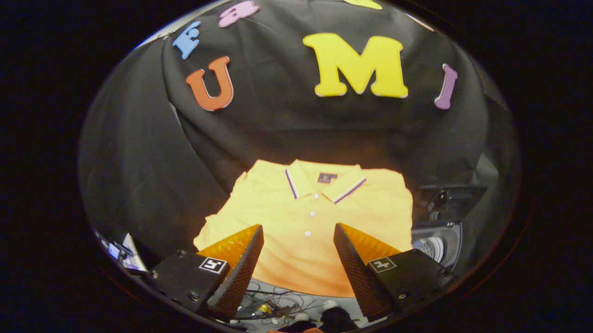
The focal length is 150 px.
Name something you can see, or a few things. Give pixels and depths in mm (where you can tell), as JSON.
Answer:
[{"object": "washing machine", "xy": [438, 242]}, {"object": "yellow polo shirt", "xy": [311, 222], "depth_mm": 234}]

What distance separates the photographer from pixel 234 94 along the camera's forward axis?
561mm

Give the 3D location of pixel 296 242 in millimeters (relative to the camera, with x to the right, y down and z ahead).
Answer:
(-6, 133, 206)

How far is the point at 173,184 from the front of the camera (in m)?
0.636

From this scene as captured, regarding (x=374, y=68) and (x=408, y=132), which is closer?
(x=374, y=68)

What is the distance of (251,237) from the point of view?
114 millimetres

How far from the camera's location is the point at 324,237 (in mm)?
207

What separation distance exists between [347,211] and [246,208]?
19.2 cm

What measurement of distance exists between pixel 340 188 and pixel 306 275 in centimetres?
18.7

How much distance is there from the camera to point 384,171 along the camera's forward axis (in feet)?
0.960

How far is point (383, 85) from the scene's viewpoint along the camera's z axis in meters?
0.410

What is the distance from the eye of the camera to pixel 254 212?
0.866 feet

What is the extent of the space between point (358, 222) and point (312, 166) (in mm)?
179

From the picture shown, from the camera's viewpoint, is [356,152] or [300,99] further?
[356,152]

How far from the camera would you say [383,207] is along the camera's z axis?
0.229m

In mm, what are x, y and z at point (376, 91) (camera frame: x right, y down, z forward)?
(288, -335, 440)

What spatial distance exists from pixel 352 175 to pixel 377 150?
48.6 centimetres

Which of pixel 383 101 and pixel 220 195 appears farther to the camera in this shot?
pixel 220 195
